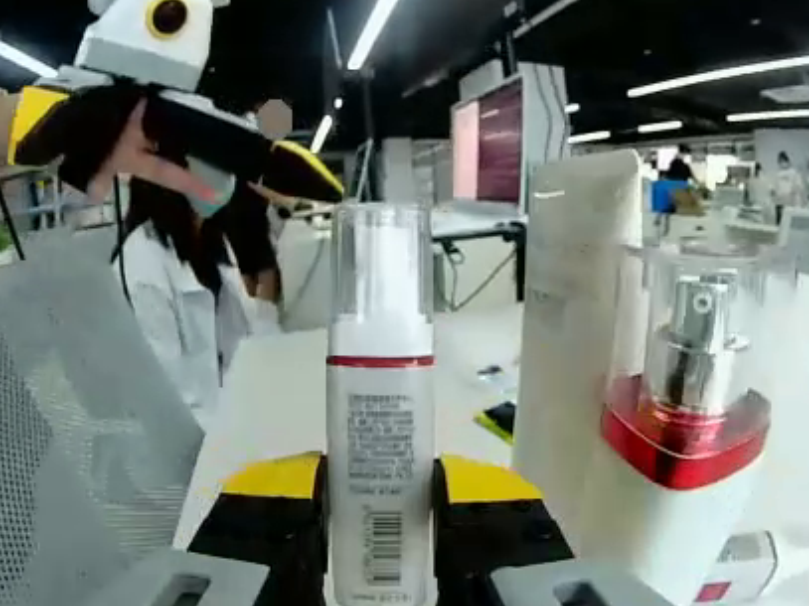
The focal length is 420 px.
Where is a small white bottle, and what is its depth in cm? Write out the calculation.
Position in the image: (382, 304)
Endpoints: (326, 406), (432, 406)
Size in pixels = 432 − 326 = 106 px
True size ≈ 2.6 cm
Depth = focal length × true size ÷ size in pixels = 420 × 2.6 ÷ 106 = 10.3 cm
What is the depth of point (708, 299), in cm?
6.5
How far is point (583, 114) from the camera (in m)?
4.955
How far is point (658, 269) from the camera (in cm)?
7.9
